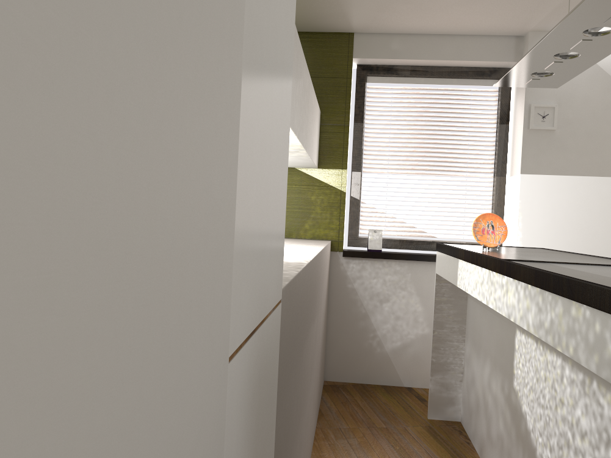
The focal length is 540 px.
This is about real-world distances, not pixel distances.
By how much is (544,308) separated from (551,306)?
51mm

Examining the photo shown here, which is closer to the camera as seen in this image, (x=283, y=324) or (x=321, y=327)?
(x=283, y=324)

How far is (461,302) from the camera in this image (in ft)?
11.3

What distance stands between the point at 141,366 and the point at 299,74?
7.55 ft

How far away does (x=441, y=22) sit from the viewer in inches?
150

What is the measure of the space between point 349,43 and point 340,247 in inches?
61.0

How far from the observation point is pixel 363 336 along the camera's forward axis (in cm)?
414

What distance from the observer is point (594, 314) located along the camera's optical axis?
1213 mm

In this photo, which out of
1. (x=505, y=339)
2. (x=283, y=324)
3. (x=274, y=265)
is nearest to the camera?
(x=274, y=265)

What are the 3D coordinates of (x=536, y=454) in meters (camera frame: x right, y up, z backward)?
(0.89, -0.87, -2.09)

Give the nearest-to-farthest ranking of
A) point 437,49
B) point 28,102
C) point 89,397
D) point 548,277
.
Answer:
1. point 28,102
2. point 89,397
3. point 548,277
4. point 437,49

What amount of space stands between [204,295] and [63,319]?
27 cm

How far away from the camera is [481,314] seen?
3063mm

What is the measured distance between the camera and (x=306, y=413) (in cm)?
232

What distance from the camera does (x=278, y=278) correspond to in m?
1.13

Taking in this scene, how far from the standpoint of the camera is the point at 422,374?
162 inches

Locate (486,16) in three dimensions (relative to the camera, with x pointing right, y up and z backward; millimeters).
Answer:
(1219, 1433, -3662)

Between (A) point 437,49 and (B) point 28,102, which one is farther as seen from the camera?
(A) point 437,49

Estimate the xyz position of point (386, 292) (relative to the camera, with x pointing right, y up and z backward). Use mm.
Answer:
(618, -484, -4125)

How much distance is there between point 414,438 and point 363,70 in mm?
2716

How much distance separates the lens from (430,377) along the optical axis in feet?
11.4

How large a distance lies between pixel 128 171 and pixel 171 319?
0.15 m

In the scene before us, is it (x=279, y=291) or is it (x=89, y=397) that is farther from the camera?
(x=279, y=291)
